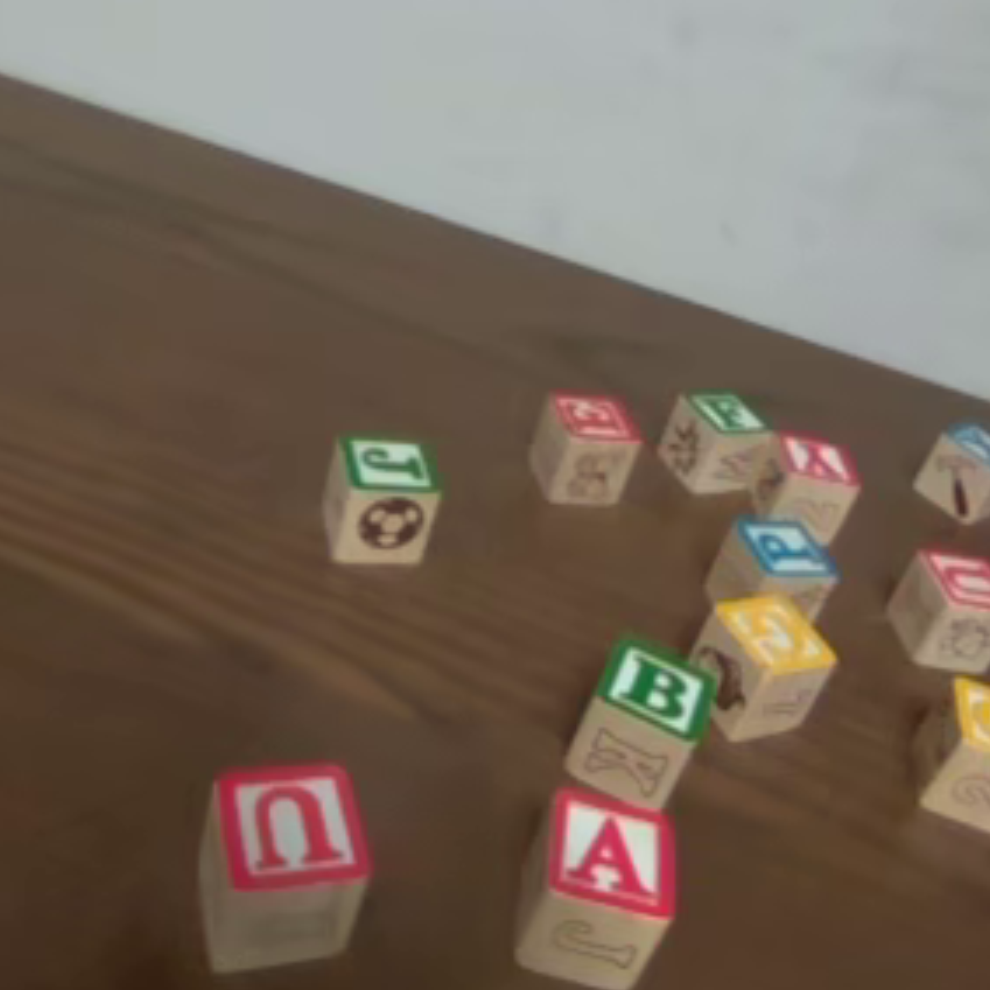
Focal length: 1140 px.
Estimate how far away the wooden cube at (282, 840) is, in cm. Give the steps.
True size ≈ 4.1 cm
Edge pixels: (278, 767), (290, 959)
Size in the image = sqrt((290 - 278)^2 + (959 - 767)^2) = 192 px
Depth = focal length * true size / size in the image = 1140 * 4.1 / 192 = 24.3 cm
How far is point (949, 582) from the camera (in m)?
0.400
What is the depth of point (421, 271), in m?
0.569
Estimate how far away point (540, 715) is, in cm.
33.8
